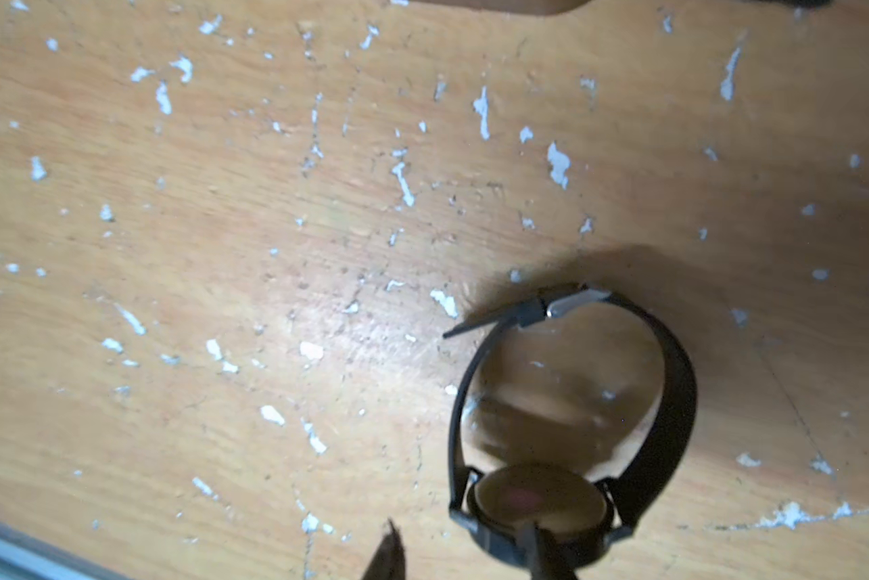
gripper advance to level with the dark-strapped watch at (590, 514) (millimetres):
22
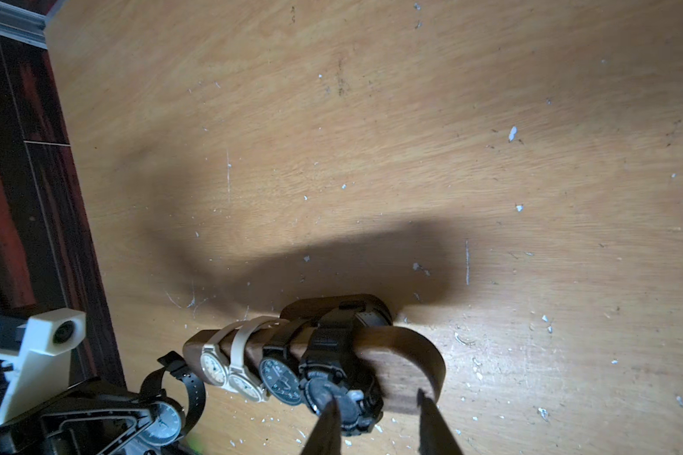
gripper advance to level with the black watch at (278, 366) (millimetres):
84
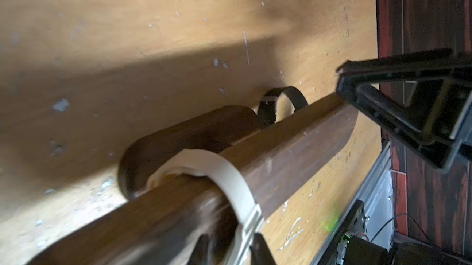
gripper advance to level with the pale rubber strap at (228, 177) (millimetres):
22
